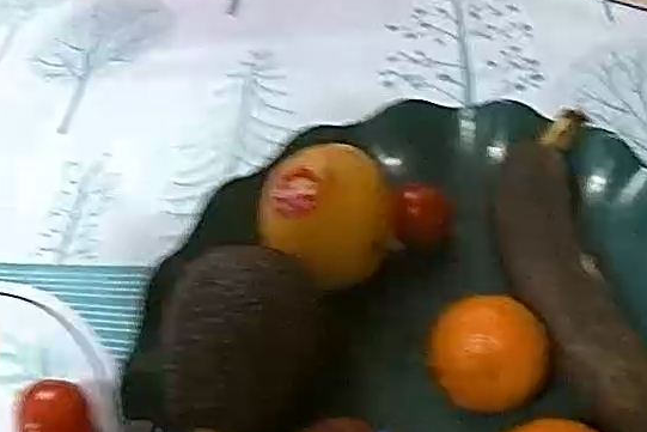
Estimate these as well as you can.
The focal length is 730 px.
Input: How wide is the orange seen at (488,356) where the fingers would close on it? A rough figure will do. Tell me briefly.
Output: 0.04 m wide.
